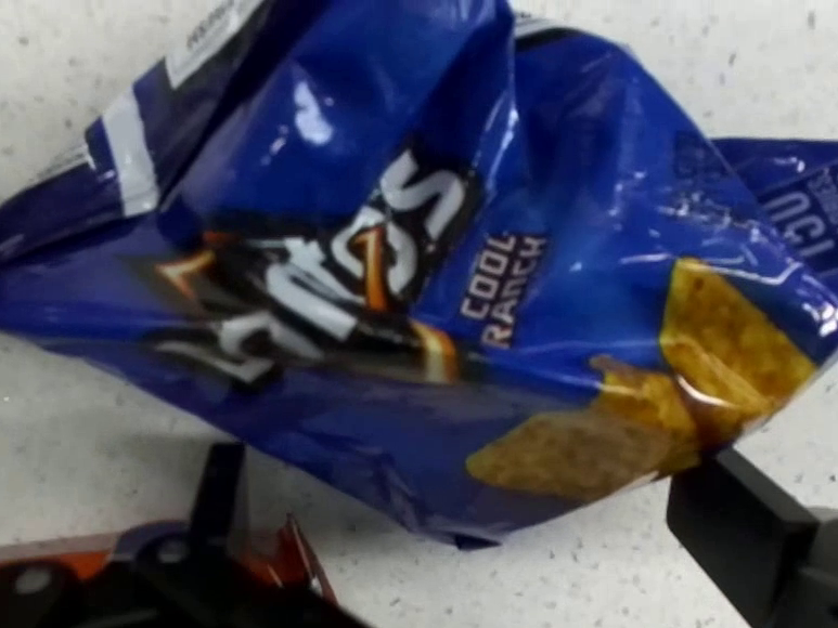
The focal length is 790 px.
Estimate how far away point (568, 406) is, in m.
0.112
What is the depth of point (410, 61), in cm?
11.5
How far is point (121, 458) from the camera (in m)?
0.194
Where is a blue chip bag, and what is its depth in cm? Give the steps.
Location: (397, 236)
Opposite edges: (85, 138), (806, 383)
Span in the image = √((806 - 85)² + (383 - 138)²) = 761 px
True span ≈ 12.4 cm
Distance = focal length · true span / span in the image = 790 · 12.4 / 761 = 12.9 cm
